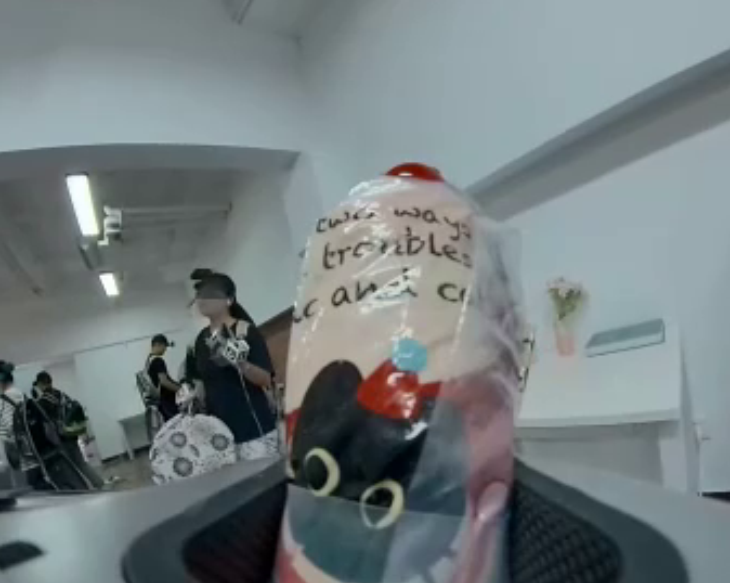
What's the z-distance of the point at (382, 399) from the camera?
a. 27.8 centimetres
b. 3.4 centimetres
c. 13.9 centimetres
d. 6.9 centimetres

d.

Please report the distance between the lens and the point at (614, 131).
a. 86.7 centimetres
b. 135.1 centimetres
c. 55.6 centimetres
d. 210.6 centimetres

a.

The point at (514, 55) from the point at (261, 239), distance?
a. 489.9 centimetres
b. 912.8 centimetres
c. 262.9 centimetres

c.

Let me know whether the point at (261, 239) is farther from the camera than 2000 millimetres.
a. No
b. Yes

b.

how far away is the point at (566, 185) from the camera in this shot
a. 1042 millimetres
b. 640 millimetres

a.

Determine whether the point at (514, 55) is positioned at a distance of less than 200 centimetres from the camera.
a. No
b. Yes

b.

